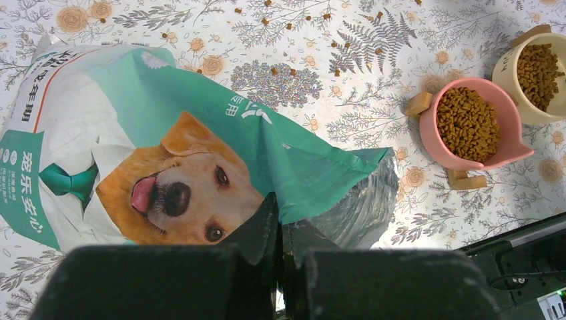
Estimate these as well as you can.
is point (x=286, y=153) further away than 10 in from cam No.
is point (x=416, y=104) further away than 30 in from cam No.
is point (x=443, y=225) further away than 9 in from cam Yes.
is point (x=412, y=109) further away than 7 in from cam Yes.
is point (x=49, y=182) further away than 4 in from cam Yes.
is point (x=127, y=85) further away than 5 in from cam Yes.
